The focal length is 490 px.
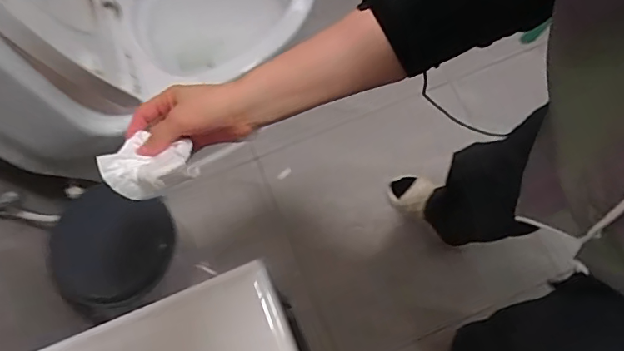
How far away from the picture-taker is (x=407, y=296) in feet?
4.033

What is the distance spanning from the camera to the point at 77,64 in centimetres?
75.9

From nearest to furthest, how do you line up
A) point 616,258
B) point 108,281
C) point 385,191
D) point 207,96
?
point 616,258, point 207,96, point 108,281, point 385,191

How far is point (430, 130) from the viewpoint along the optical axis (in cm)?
132.1

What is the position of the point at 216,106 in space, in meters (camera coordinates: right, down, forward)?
(-0.093, -0.066, 0.468)

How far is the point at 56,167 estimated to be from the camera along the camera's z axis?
3.088ft

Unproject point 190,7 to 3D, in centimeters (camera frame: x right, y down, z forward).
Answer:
(-28.3, -39.1, 112.5)

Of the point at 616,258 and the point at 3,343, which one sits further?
the point at 3,343

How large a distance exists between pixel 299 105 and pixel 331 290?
2.831 feet

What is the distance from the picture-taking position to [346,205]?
4.284 ft

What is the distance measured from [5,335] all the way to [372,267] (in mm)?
800

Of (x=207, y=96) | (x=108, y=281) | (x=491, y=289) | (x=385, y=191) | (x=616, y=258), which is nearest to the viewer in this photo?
(x=616, y=258)

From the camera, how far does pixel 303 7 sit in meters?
1.014

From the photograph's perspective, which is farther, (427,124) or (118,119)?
(427,124)

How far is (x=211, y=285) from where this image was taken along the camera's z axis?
1.539ft

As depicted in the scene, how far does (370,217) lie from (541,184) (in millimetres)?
949

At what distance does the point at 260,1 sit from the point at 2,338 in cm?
86.9

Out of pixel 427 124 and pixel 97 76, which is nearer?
pixel 97 76

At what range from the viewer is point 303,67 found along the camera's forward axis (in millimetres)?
458

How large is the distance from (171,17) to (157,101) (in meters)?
0.704

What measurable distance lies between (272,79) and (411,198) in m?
0.849

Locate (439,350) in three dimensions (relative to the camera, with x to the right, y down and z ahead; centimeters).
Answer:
(30.9, 42.6, 119.0)

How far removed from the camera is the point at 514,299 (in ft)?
3.887
